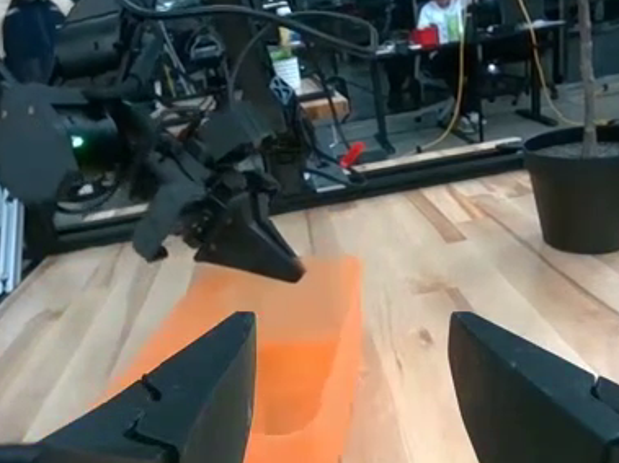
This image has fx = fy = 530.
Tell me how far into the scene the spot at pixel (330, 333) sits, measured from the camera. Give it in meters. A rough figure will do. 0.42 meters.
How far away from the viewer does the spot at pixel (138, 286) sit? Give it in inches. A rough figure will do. 24 inches.
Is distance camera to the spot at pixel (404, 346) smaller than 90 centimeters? Yes.
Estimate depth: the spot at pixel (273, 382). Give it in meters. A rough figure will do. 0.39 meters.
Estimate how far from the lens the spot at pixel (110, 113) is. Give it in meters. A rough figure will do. 0.36 meters.
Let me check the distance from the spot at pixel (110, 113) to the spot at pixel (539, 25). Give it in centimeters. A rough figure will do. 381 centimeters.
